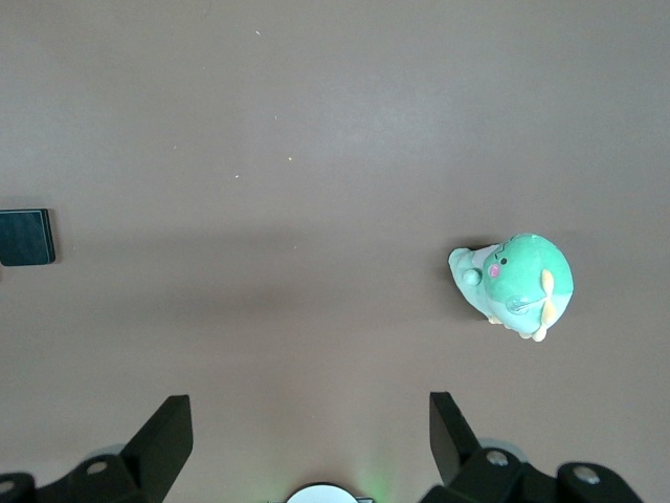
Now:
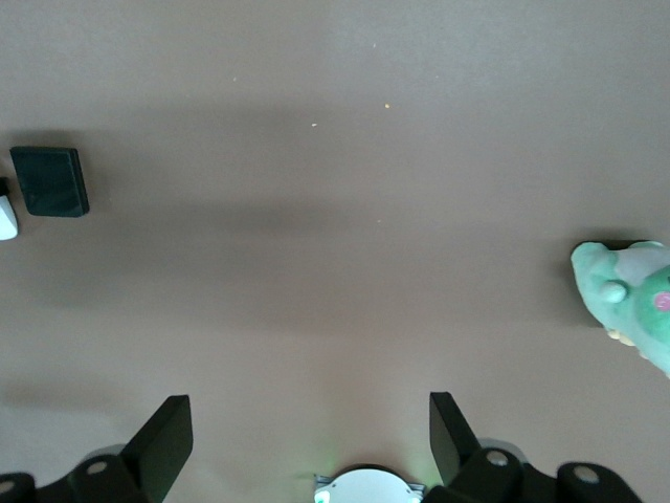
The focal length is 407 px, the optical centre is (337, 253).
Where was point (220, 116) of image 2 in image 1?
[164, 175]
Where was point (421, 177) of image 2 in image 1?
[323, 209]
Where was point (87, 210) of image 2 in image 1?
[53, 258]
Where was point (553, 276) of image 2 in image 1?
[439, 279]
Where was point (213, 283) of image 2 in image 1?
[162, 314]
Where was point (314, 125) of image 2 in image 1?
[237, 176]
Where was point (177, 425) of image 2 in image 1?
on the gripper
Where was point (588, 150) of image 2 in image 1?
[441, 179]
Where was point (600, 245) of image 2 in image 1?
[465, 249]
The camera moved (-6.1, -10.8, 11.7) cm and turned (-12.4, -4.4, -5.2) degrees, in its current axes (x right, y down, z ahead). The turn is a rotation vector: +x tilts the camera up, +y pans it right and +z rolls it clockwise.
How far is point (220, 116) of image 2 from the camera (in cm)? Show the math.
Same point in image 1: (164, 175)
Lens distortion: small
Corrected for the turn = (164, 175) rotated by (12.4, 4.4, 5.2) degrees = (201, 67)
Parallax in y = 67 - 116 = -49 px
Pixels from centre = 67 - 253 = -186 px
Depth = (focal length × move down - pixels from centre × move ahead) / parallax = (407 × (-10.8) - (-186) × 11.7) / (-49) = (-4395.6 - (-2176.2)) / (-49) = -2219.4 / (-49) = 45.3 cm
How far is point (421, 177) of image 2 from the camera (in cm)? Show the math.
Same point in image 1: (323, 209)
Lens distortion: small
Corrected for the turn = (323, 209) rotated by (12.4, 4.4, 5.2) degrees = (363, 117)
Parallax in y = 117 - 177 = -60 px
Pixels from centre = 117 - 253 = -136 px
Depth = (focal length × move down - pixels from centre × move ahead) / parallax = (407 × (-10.8) - (-136) × 11.7) / (-60) = (-4395.6 - (-1591.2)) / (-60) = -2804.4 / (-60) = 46.7 cm
